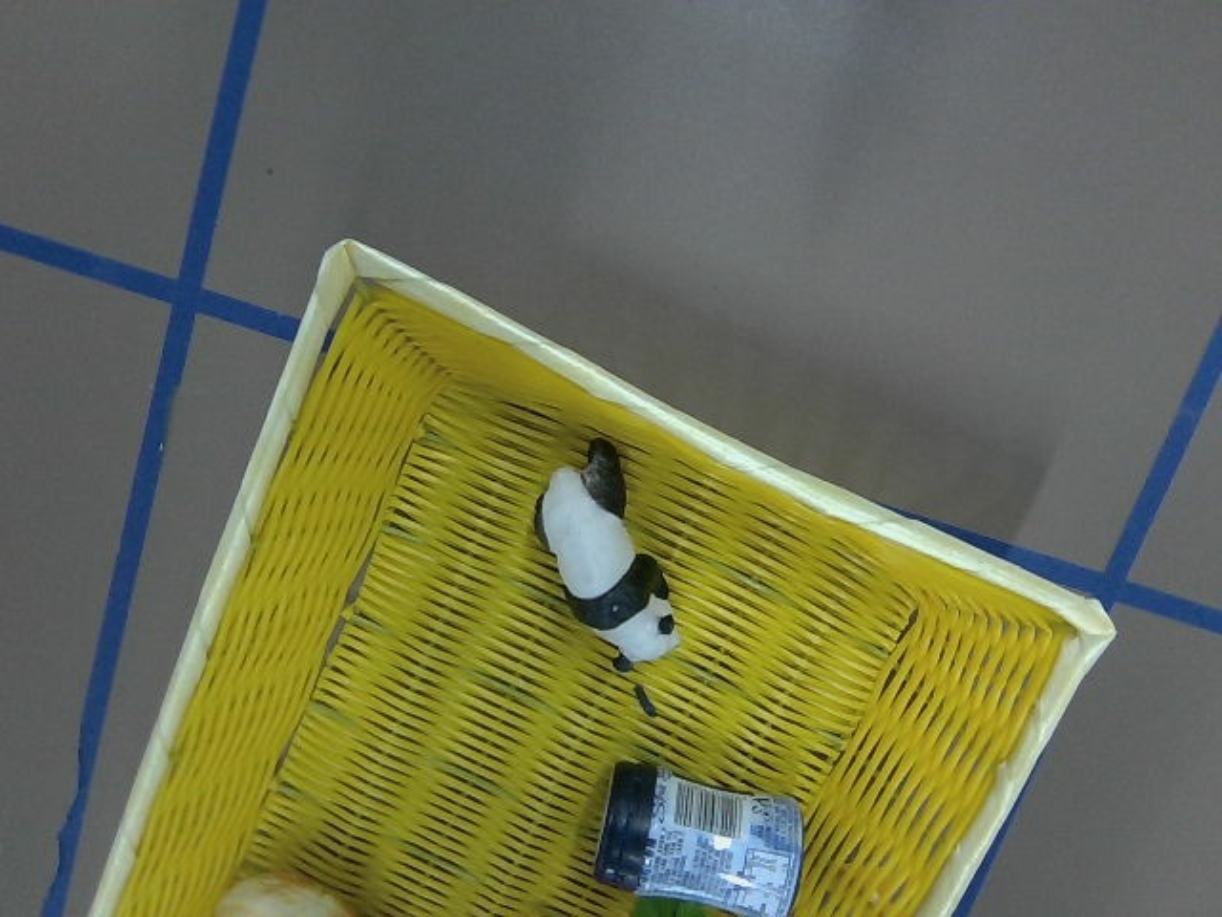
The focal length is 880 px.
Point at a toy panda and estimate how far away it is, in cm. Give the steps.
Position in the image: (617, 593)
Endpoints: (567, 469), (641, 662)
Apparent span = sqrt((641 - 567)**2 + (662 - 469)**2) = 207 px
True span ~ 7.9 cm
Depth = focal length * true span / apparent span = 880 * 7.9 / 207 = 33.6 cm
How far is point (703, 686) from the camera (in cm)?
37.6
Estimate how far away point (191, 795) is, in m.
0.34
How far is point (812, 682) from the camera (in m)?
0.37
